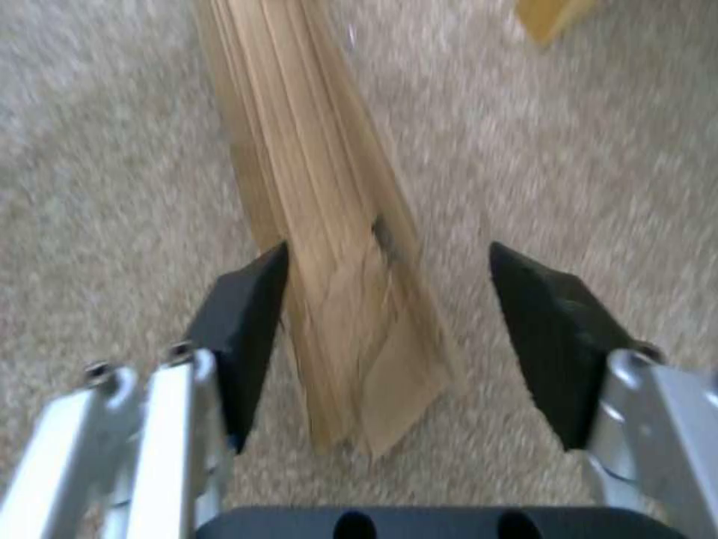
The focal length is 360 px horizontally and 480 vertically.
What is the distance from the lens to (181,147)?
175 mm

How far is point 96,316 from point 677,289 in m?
0.285

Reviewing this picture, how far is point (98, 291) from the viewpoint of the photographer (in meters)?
0.158

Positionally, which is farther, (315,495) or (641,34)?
(641,34)

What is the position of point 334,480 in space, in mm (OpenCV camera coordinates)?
(-11, 66, 152)

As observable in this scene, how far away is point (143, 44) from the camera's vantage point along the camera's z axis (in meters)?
0.184

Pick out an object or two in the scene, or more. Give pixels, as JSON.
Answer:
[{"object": "cardboard", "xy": [321, 188]}]

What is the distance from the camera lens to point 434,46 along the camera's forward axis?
203 mm

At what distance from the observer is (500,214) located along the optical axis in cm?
18.6

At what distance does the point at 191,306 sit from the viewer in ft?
0.528

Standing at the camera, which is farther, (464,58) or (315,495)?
(464,58)

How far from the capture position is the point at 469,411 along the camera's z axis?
165mm

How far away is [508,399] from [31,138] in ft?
0.795

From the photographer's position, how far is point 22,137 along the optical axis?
16.8 cm

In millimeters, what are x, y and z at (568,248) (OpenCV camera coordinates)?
(109, -9, 187)

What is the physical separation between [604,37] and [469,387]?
0.186 m

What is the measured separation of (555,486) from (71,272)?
0.228 metres
